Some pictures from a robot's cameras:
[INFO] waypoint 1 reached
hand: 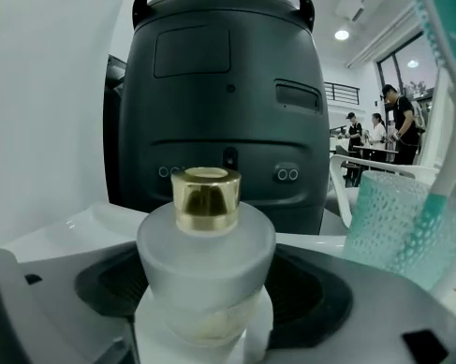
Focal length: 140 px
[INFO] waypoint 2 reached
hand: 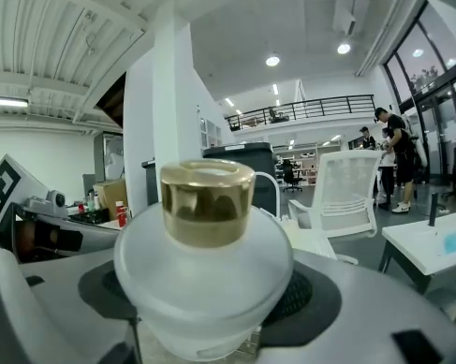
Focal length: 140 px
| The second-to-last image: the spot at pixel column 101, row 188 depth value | 20.4 centimetres |
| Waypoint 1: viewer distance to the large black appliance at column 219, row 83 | 22.5 centimetres |
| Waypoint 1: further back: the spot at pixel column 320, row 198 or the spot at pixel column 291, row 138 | the spot at pixel column 320, row 198 |
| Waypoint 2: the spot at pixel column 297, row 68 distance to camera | 423.4 centimetres |
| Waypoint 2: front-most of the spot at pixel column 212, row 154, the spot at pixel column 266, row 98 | the spot at pixel column 212, row 154 |
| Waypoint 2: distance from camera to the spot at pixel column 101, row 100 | 184.8 centimetres |
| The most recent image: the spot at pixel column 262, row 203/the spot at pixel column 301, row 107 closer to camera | the spot at pixel column 262, row 203 |
